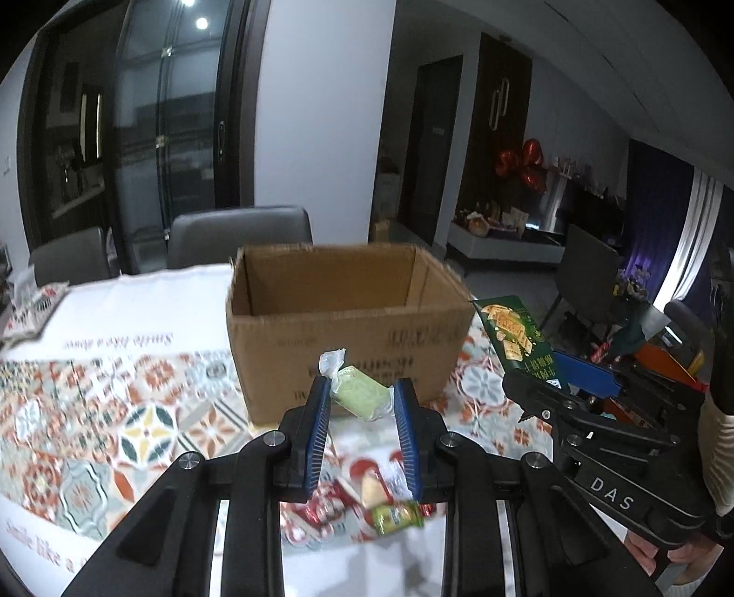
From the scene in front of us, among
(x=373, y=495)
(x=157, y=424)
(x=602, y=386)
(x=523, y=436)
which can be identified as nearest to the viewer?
(x=602, y=386)

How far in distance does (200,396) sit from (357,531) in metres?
0.25

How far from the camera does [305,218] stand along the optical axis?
68.6cm

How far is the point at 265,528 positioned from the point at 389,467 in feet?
0.85

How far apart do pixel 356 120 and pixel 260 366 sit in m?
1.30

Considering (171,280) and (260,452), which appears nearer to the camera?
(260,452)

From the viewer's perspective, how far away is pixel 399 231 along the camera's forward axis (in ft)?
10.81

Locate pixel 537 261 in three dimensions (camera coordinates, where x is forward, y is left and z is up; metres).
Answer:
(2.590, -1.771, 0.404)

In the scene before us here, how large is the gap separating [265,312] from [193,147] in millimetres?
1254

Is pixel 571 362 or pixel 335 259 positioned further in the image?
pixel 335 259

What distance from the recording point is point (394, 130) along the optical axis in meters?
3.23

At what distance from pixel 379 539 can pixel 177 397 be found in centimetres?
28.9

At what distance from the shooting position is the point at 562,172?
2.40 m

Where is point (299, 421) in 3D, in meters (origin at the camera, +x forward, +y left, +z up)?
(0.085, 0.022, -0.039)

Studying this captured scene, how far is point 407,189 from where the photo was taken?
11.190 feet

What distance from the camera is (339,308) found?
395 millimetres

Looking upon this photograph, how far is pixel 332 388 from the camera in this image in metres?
0.12

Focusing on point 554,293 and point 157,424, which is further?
point 554,293

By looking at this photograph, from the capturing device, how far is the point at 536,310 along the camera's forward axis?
6.789 ft

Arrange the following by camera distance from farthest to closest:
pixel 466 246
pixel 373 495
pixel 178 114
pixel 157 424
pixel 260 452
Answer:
pixel 466 246 > pixel 178 114 > pixel 157 424 > pixel 373 495 > pixel 260 452

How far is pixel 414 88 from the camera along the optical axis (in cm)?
279.9

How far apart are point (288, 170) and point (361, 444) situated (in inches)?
49.22

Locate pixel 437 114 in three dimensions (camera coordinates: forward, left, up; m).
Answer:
(2.553, -0.756, 1.978)
